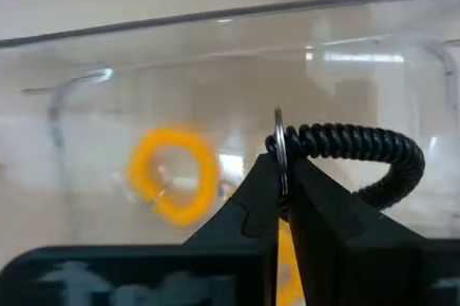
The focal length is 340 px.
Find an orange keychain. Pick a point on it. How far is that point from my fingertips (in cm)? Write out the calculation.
Where the fingertips would meet: pixel (288, 172), depth ≈ 10.9 cm
Orange keychain: pixel (178, 214), depth ≈ 20.6 cm
Ahead = object depth - fingertip depth = 20.6 - 10.9 = 9.7 cm
Right of the fingertips ≈ -5.7 cm
Down from the fingertips ≈ 4.2 cm
Distance = √(ahead² + right² + down²) = √(9.7² + (-5.7)² + 4.2²) = 12.0 cm
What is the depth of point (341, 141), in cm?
11.2
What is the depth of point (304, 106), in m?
0.194
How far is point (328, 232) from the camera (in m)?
0.064
